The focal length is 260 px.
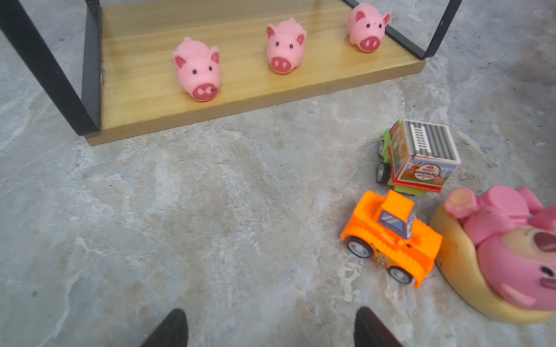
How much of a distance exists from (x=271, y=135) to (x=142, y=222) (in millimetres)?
101

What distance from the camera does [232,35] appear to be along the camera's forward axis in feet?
0.837

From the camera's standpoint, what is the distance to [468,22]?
33.0 cm

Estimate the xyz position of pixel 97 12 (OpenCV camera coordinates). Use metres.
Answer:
(-0.186, -0.155, 0.263)

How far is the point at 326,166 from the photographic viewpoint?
18.0 cm

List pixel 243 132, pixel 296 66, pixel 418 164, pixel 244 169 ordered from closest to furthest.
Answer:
1. pixel 418 164
2. pixel 244 169
3. pixel 243 132
4. pixel 296 66

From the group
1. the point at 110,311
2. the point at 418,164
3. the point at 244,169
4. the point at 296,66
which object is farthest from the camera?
the point at 296,66

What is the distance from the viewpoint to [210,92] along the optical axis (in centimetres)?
18.9

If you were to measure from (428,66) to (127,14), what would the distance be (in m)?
0.312

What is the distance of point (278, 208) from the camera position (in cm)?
15.8

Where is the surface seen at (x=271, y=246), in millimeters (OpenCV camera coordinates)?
(-4, 38, 144)

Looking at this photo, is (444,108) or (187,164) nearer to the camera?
(187,164)

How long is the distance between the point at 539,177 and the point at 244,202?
0.665 feet

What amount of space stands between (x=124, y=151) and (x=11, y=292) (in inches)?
3.52

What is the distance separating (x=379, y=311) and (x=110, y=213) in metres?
0.153

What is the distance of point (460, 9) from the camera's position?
35.1 cm

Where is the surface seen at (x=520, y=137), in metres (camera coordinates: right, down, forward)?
(0.188, -0.026, 0.208)

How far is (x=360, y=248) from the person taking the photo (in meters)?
0.139

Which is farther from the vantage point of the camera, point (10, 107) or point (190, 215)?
point (10, 107)

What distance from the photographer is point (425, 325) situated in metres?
0.127

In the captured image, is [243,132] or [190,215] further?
[243,132]

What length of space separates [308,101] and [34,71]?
0.175 meters

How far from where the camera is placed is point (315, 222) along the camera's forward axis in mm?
154
